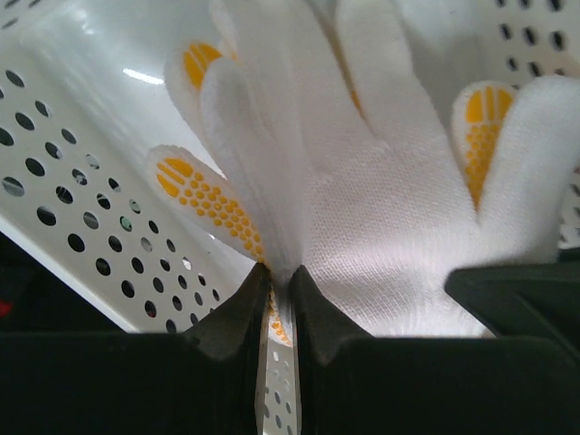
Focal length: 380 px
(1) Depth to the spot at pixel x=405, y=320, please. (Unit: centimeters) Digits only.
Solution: 18
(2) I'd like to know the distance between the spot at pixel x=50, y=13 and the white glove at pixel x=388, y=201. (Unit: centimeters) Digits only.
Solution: 17
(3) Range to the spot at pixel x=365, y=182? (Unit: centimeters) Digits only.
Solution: 15
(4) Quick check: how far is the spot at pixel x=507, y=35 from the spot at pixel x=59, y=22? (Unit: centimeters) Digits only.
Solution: 20
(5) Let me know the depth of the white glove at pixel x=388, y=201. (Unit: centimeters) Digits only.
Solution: 15
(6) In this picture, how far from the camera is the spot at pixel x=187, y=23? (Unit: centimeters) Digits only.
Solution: 17
